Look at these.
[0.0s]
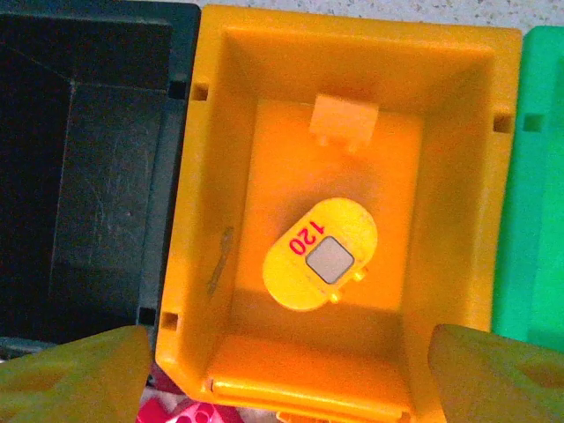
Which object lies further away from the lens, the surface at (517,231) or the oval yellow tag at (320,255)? oval yellow tag at (320,255)
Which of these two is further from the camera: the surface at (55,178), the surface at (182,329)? surface at (55,178)
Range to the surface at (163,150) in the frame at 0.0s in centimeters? 13.4
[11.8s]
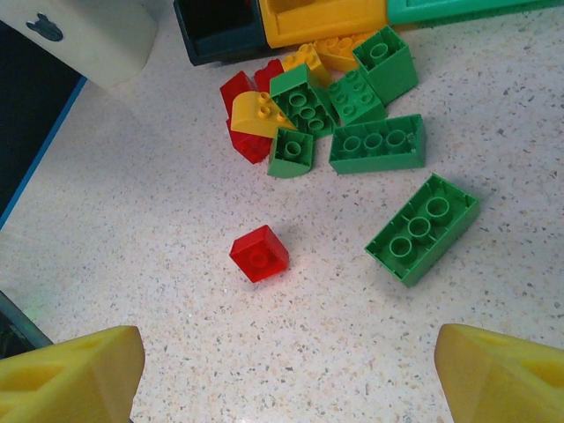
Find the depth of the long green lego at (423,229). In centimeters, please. 21.2
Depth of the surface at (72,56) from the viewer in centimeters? 52.5
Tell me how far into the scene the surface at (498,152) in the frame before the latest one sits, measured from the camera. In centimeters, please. 12.2
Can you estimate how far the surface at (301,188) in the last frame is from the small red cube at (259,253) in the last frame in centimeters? 7.0
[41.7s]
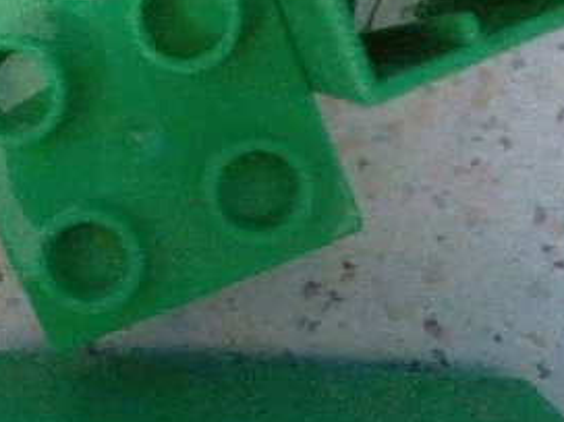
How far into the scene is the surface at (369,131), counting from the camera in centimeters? 9.4
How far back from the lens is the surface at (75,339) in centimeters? 7.5
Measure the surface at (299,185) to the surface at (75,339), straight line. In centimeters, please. 2.6
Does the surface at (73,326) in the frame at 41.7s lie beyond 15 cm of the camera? No.
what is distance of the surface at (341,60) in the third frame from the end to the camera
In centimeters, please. 14.2
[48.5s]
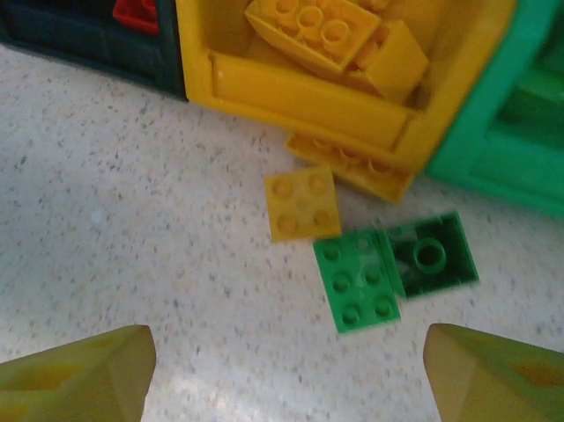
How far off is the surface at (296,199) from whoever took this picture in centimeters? 15.6
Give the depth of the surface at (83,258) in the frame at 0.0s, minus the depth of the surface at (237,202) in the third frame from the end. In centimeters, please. -10.6
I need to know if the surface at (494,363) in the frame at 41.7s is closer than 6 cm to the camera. No.
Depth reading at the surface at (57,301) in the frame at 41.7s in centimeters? 7.0
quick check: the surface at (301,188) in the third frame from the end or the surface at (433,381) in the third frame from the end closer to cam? surface at (433,381) in the third frame from the end
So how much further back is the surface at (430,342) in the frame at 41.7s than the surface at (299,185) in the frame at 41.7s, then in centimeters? 2.7
